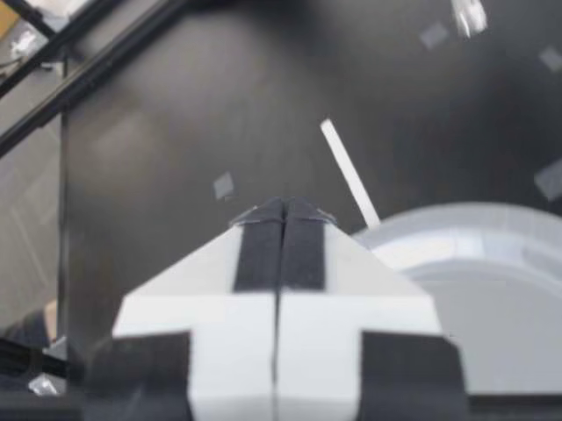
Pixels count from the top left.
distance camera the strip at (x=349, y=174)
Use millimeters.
422 mm, roughly.
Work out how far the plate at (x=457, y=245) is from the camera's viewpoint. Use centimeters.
The depth is 33.0 cm.
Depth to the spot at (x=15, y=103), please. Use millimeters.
It's about 909 mm away.
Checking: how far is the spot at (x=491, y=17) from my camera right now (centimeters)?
The depth is 41.9 cm.
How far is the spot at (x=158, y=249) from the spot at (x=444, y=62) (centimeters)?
Looks like 28.9 cm.
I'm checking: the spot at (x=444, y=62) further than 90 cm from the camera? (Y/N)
N
